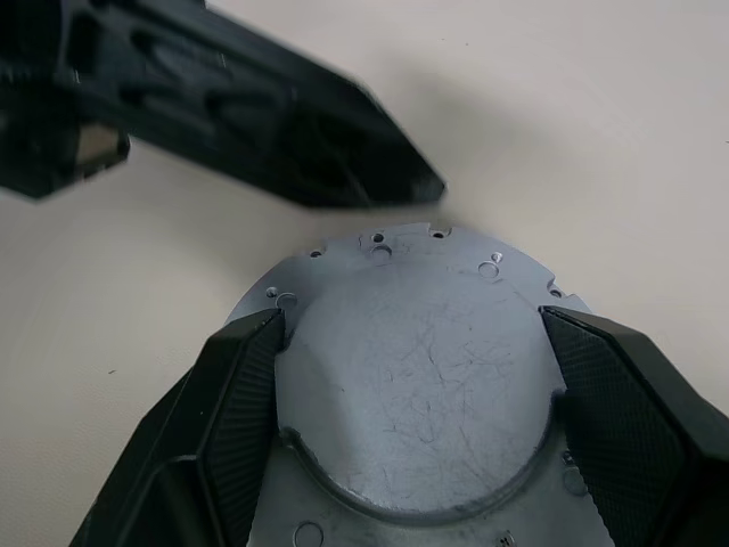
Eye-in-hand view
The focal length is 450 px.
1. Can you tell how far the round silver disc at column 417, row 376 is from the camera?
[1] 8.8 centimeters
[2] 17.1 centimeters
1
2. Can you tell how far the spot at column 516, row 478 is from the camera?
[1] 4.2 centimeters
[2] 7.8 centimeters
2
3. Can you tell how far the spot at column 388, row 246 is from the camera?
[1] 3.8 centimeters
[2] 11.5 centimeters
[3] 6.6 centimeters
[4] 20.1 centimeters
2
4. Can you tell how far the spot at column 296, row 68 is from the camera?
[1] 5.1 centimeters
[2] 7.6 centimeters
2
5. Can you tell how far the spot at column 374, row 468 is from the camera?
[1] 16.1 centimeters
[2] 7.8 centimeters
2
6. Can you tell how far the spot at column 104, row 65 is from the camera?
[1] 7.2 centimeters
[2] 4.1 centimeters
1
